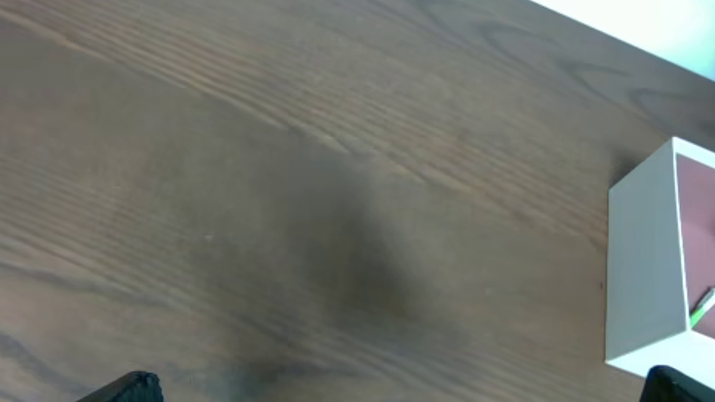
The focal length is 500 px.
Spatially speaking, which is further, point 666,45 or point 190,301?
point 666,45

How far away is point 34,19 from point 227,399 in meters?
0.370

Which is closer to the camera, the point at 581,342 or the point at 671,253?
the point at 671,253

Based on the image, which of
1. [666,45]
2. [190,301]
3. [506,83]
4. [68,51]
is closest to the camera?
[190,301]

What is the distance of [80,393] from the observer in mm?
314

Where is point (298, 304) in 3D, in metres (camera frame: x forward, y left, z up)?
(0.371, 0.043, -0.076)

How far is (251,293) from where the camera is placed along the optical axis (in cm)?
36.8

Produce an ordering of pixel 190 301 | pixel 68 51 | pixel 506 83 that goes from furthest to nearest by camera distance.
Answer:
pixel 506 83 → pixel 68 51 → pixel 190 301

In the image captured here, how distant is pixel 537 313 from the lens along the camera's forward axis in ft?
1.338

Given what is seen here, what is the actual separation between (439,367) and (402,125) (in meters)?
0.229

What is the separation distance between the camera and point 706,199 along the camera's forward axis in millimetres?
465

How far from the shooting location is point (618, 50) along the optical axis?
626 mm

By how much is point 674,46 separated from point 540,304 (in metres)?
0.438

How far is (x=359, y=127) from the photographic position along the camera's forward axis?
472 millimetres

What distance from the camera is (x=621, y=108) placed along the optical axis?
22.44 inches

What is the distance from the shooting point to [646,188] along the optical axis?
17.26 inches

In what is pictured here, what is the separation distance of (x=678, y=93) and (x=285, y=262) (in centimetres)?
54.6

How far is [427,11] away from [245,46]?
220 mm

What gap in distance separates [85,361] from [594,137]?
510 millimetres

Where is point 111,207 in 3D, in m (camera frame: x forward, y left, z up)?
(0.381, 0.181, -0.005)

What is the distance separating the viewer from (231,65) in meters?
0.476

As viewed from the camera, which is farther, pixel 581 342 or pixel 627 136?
pixel 627 136

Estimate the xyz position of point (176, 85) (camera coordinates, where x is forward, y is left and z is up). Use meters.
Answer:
(0.451, 0.157, 0.101)
